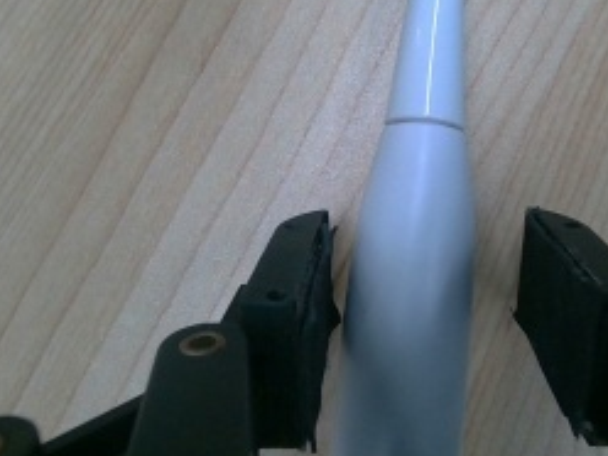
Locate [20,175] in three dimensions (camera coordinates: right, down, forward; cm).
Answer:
(-6.3, -1.2, 12.8)

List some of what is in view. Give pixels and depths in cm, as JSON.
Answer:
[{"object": "handle", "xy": [418, 187], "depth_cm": 8.6}]

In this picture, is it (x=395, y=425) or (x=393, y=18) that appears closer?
(x=395, y=425)

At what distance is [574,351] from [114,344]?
3.75 inches

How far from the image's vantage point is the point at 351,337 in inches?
3.51

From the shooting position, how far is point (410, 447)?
83mm

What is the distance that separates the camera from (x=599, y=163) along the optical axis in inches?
4.19

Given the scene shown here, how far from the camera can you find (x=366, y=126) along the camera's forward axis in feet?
0.379

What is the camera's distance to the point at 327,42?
118 mm

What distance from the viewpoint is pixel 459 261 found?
8.6cm

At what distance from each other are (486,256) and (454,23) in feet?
0.158

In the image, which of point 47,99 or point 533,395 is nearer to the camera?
point 533,395

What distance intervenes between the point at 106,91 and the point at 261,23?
0.126 feet

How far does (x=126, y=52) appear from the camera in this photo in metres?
0.125

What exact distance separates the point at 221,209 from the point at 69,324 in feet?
0.139

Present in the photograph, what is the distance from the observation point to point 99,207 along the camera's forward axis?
0.125 meters

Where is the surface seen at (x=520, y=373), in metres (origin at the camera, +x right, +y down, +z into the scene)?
(0.046, 0.031, 0.107)
